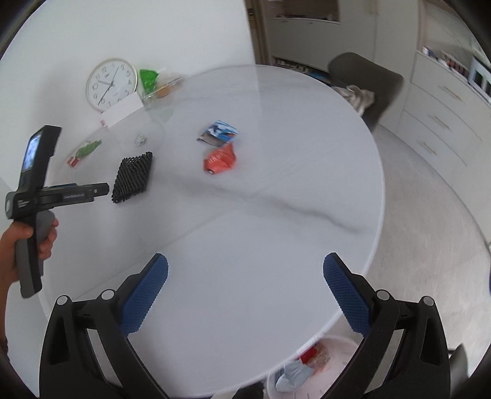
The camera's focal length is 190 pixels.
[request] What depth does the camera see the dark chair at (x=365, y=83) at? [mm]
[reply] 581 mm
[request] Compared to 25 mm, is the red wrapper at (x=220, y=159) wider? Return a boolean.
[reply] true
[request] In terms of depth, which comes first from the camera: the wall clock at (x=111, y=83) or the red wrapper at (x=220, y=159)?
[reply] the red wrapper
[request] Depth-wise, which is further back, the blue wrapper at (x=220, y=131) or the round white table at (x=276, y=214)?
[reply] the blue wrapper
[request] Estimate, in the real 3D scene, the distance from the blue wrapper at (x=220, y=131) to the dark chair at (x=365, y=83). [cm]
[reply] 71.3 cm
